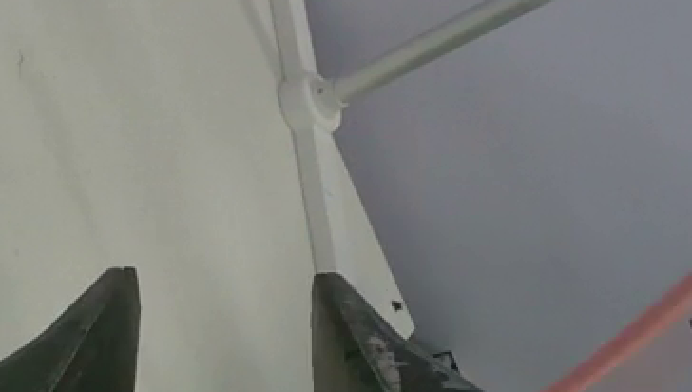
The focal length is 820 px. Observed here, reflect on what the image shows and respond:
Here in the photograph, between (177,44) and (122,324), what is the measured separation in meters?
0.495

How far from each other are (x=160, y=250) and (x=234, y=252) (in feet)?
0.266

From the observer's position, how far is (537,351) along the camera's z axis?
32.04 inches

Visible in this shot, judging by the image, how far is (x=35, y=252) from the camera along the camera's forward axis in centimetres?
39.8

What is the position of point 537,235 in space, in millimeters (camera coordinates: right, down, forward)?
(172, 36, 788)

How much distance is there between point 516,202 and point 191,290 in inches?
15.09

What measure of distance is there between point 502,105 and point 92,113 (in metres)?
0.416

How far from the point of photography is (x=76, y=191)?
1.441ft

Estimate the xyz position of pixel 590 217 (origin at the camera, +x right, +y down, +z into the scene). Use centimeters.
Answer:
(21.4, 1.9, 76.9)

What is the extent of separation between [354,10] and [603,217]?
0.296m

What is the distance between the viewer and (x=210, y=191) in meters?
0.561

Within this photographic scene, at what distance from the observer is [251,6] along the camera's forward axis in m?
0.723

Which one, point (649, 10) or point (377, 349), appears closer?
point (377, 349)

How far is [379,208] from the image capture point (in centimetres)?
83.1

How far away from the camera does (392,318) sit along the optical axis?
75.1 centimetres

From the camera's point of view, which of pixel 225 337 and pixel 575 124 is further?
pixel 575 124

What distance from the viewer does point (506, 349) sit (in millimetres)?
824

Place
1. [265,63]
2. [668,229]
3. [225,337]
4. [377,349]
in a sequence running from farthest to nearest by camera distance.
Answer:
[668,229] → [265,63] → [225,337] → [377,349]

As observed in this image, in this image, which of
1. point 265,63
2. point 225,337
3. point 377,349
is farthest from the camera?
point 265,63

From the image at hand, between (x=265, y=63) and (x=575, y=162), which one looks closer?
(x=265, y=63)

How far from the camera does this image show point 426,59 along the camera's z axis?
0.667 meters

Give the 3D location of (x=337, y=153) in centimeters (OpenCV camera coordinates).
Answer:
(-1.0, -4.0, 76.9)

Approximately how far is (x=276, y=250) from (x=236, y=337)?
9.8cm
